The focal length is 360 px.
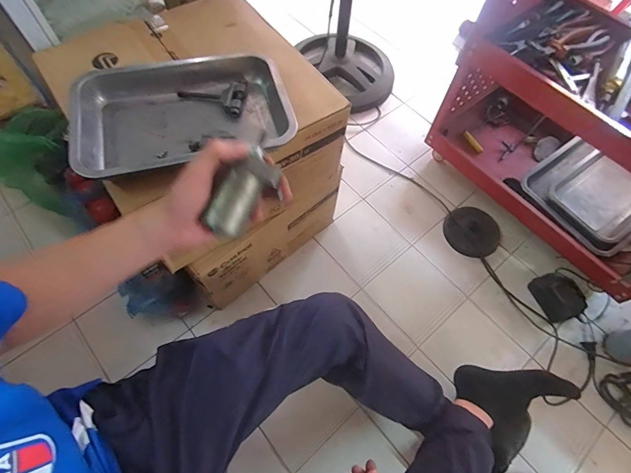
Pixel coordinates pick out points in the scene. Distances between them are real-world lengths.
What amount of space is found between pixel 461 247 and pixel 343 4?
0.797 metres

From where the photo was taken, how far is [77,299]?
0.384 m

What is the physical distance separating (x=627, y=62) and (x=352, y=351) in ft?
2.792

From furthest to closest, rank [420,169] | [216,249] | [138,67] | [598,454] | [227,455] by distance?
1. [420,169]
2. [598,454]
3. [216,249]
4. [138,67]
5. [227,455]

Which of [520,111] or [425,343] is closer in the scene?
[425,343]

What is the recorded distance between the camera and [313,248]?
97.9 cm

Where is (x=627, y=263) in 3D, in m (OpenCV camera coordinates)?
(0.811, 0.071, 0.934)

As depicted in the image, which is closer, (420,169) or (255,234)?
(255,234)

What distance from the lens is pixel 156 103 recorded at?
583 millimetres

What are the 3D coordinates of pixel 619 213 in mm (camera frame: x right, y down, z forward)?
(808, -60, 957)

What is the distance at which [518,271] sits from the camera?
0.976 m

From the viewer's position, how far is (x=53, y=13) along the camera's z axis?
2.316 ft

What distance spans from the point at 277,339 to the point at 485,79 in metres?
0.989

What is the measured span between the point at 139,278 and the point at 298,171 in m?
0.456

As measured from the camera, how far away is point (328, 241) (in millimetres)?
992

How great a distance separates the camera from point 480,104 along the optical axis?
1114 millimetres

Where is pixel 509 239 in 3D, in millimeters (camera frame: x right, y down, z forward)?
(552, 10, 1024)

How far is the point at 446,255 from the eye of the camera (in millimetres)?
995

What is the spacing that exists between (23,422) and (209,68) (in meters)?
0.538

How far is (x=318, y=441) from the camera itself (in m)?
0.780

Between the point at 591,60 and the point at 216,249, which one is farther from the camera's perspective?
the point at 591,60

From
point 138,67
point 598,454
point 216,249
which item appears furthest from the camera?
point 598,454

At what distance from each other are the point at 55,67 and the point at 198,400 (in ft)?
2.077
